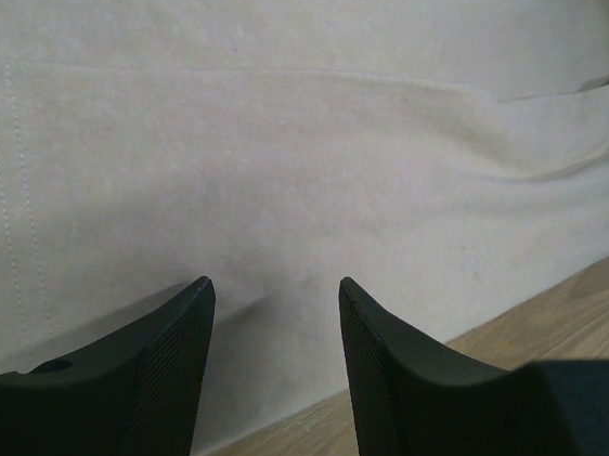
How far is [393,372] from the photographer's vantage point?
2.80 inches

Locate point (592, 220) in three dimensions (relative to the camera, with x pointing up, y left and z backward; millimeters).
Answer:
(5, -183, -273)

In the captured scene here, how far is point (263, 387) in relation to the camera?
0.17 meters

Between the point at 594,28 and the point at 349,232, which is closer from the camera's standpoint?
the point at 349,232

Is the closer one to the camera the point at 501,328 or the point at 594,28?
the point at 501,328

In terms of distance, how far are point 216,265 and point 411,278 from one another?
9.6cm

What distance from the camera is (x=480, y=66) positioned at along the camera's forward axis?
23.6 centimetres

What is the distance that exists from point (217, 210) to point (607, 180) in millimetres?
263

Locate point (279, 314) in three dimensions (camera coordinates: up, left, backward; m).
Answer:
(-0.035, 0.010, -0.173)

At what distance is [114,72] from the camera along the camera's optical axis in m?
0.15

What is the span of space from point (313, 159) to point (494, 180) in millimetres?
112

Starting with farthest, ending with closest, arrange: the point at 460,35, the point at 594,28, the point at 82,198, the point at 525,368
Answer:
the point at 594,28
the point at 460,35
the point at 82,198
the point at 525,368

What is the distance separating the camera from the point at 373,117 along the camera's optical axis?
0.20m

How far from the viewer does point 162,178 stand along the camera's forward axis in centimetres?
15.5

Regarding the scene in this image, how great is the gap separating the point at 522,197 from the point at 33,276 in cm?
24.2

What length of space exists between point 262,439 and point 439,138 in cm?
16.4

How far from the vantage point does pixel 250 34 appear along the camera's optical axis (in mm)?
175

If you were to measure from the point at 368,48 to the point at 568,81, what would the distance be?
153 mm

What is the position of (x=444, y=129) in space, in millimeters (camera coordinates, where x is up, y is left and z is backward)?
(51, -72, -220)

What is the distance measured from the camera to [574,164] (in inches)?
10.56

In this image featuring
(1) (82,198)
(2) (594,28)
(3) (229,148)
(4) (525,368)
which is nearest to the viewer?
(4) (525,368)

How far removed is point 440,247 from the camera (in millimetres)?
214

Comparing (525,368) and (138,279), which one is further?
(138,279)
